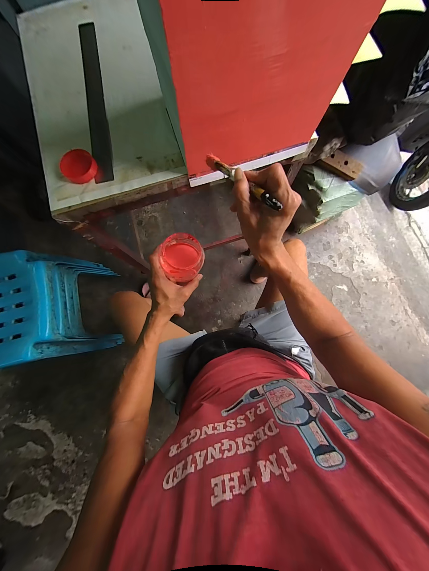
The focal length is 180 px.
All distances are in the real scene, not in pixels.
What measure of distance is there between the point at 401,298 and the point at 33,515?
96.88 inches

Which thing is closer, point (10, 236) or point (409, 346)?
point (409, 346)

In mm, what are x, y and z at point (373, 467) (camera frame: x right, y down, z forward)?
(134, 153, 155)

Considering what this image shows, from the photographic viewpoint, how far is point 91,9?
48.8 cm

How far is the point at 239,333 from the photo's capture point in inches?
19.72

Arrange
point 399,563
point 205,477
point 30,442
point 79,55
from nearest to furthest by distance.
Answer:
point 399,563 < point 205,477 < point 79,55 < point 30,442

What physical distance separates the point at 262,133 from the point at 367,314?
3.989ft

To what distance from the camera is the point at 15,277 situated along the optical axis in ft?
2.068

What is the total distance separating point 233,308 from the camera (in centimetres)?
112.7

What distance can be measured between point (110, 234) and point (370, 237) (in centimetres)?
174.5

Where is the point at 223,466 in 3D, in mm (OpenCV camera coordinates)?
(9, 190, 193)

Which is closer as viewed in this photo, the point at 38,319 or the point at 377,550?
the point at 377,550

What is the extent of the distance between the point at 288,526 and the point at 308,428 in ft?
0.262

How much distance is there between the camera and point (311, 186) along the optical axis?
2.992ft

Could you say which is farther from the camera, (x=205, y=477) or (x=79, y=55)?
(x=79, y=55)

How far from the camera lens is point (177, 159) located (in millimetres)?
410

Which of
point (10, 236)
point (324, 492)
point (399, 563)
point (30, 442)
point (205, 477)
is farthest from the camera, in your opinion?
point (10, 236)

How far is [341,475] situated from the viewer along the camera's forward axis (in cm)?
15.6

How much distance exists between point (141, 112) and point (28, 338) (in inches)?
28.70

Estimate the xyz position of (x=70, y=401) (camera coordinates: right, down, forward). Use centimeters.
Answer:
(-86.9, 70.0, 111.4)

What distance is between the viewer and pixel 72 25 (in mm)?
482

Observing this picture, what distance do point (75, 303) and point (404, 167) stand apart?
2.625 m

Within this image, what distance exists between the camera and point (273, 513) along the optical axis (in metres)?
0.149
